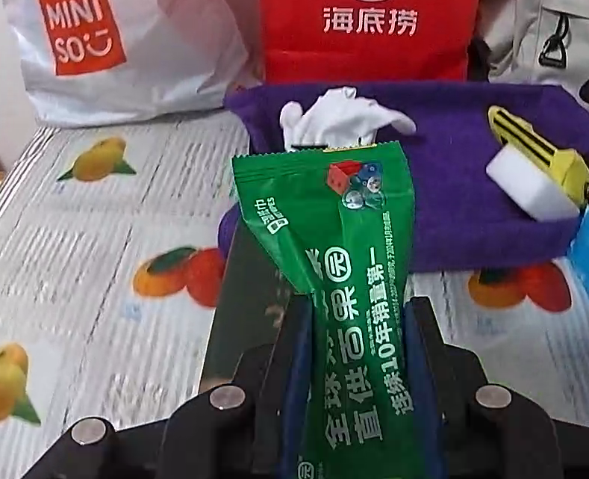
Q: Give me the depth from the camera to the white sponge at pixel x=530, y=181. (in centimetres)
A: 28.7 centimetres
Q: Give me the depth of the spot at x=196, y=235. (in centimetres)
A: 35.5 centimetres
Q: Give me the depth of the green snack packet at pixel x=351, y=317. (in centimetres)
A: 11.8 centimetres
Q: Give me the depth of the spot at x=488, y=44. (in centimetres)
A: 44.6 centimetres
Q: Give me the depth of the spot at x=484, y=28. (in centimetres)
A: 44.5 centimetres
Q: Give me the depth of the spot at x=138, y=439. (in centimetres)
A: 7.8 centimetres
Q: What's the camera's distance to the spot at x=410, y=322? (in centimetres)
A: 10.8 centimetres
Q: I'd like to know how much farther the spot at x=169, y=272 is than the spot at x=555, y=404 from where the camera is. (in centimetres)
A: 8.7 centimetres
